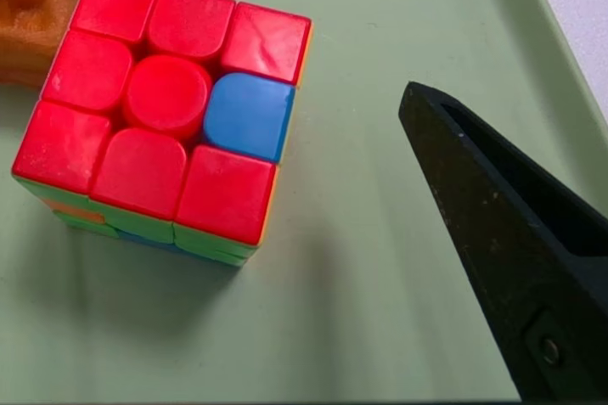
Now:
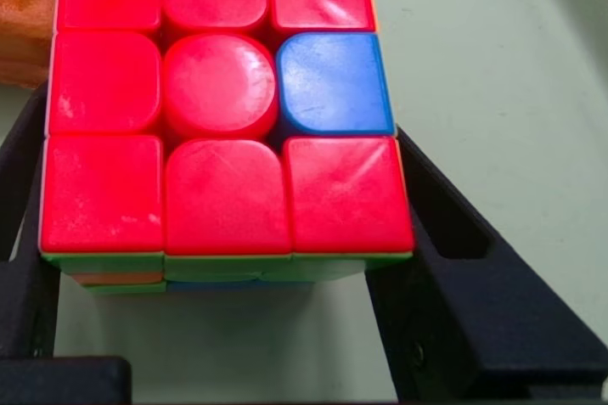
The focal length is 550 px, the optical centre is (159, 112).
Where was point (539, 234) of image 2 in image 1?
hidden
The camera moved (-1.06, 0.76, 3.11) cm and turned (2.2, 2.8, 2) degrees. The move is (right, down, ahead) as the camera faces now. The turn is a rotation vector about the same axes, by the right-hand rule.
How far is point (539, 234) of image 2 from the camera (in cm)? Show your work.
Match in image 1: hidden, so can't triangulate
Estimated depth ≈ 13.6 cm
